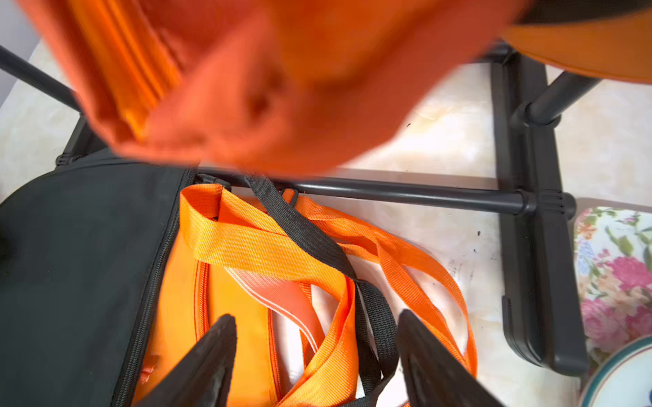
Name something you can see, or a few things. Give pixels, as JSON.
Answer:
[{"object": "plate", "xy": [620, 374]}]

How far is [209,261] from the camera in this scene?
0.208 m

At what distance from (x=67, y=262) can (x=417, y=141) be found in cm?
40.7

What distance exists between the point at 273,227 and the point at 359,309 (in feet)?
0.340

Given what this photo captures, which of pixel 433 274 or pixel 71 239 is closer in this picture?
pixel 433 274

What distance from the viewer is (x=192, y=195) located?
8.64 inches

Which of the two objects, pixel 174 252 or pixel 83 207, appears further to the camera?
pixel 83 207

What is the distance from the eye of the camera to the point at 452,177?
25.3 centimetres

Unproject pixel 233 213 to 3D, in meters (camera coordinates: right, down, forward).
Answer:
(-0.094, 0.009, 0.230)

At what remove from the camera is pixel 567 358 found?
17.2cm

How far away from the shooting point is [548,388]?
0.655 ft

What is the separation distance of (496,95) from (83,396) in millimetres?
488

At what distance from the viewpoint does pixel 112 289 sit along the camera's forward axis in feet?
0.752

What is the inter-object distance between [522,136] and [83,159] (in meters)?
0.510

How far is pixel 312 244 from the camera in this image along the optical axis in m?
0.218

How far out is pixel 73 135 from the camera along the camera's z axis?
0.311 m

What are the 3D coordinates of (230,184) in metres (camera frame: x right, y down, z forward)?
(-0.104, -0.020, 0.245)
